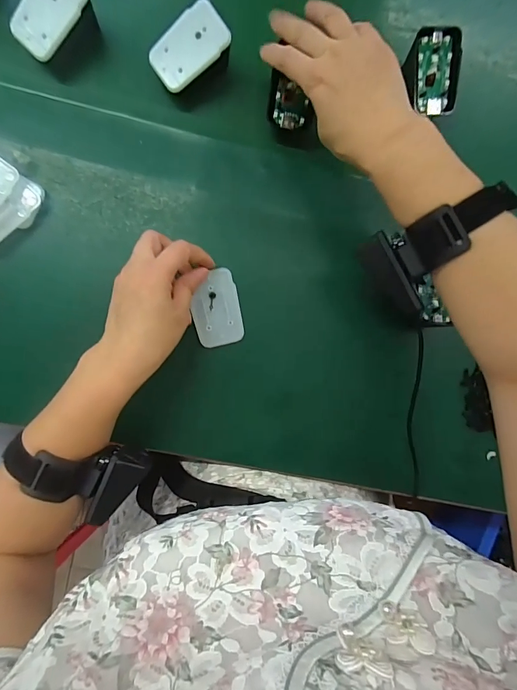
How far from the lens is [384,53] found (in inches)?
10.80

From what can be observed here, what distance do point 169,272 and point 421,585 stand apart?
25.8cm

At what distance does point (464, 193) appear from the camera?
0.247 meters

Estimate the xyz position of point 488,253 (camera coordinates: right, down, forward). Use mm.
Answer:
(147, -59, 241)

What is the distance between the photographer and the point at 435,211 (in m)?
0.249

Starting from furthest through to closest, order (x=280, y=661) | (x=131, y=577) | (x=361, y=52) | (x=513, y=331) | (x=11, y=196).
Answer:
(x=11, y=196) → (x=361, y=52) → (x=513, y=331) → (x=131, y=577) → (x=280, y=661)

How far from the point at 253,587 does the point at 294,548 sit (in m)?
0.032

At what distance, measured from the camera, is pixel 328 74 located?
0.271 m

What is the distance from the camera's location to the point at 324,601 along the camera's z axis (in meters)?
0.204

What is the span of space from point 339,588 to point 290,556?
3.1cm

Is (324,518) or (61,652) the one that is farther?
(324,518)

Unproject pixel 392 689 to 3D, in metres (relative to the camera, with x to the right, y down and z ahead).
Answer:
(0.055, 0.142, 0.155)

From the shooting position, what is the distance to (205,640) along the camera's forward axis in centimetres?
18.6

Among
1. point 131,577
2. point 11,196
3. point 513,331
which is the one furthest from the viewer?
point 11,196

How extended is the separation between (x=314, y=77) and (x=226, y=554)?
1.083 ft

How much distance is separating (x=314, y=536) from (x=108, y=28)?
458 mm

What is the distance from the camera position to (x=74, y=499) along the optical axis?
29.8 centimetres

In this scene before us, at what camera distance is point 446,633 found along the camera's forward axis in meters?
0.183

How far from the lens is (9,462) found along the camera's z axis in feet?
0.916

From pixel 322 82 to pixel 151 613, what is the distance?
35.5 centimetres

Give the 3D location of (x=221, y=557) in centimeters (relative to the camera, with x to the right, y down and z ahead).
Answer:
(-2.2, 12.4, 21.9)

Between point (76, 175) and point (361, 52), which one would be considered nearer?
point (361, 52)

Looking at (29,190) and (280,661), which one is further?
(29,190)
